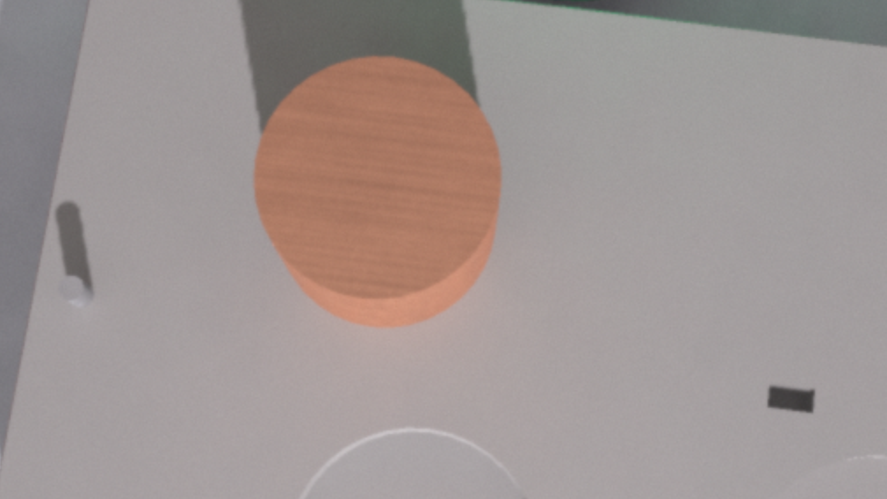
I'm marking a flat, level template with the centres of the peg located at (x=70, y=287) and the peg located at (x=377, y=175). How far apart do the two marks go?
approx. 0.06 m
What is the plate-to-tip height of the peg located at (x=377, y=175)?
approx. 0.04 m
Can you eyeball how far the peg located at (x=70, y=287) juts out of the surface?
approx. 0.01 m
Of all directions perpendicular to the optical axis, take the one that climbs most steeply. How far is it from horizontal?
approx. 10°
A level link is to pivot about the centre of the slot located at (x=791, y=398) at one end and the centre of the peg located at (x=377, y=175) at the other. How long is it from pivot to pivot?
approx. 0.08 m
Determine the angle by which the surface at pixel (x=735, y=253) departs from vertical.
approx. 90°
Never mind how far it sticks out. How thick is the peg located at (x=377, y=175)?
approx. 0.04 m
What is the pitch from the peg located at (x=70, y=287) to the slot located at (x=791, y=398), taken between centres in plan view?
approx. 0.13 m
